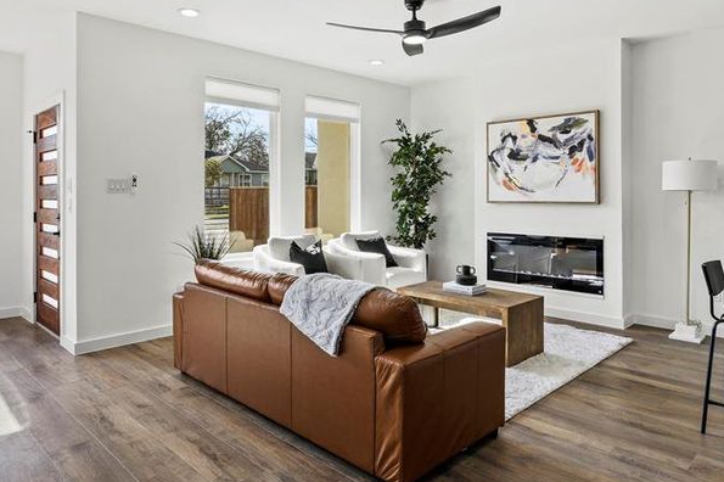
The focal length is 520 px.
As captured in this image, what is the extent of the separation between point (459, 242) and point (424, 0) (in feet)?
11.5

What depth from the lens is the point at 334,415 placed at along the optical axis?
2566 mm

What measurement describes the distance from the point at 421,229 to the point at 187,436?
14.1ft

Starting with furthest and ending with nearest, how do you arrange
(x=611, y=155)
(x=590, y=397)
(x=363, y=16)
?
1. (x=611, y=155)
2. (x=363, y=16)
3. (x=590, y=397)

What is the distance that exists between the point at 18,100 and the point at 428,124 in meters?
4.81

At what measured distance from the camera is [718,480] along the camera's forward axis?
96.8 inches

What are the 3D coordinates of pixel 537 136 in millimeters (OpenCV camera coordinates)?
(1864, -1115, 5456)

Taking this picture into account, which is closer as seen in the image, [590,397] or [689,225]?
[590,397]

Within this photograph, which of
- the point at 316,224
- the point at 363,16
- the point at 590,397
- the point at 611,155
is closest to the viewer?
the point at 590,397

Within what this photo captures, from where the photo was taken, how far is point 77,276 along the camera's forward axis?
434cm

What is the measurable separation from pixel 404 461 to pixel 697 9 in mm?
4195

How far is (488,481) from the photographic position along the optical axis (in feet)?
8.11

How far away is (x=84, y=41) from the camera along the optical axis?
13.9 ft

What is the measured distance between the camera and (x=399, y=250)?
5990 mm

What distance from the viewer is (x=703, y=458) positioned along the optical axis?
104 inches

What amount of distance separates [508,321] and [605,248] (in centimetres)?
184

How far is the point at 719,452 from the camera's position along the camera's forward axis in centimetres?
270

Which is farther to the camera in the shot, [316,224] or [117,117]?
[316,224]

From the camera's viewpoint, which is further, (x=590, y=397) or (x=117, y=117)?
(x=117, y=117)

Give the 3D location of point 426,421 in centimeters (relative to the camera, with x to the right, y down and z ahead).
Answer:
(29, 79, 237)

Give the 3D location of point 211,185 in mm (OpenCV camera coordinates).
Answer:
(-1536, -576, 5318)

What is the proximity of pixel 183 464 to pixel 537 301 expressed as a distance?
281 cm

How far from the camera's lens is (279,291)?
2.90 metres
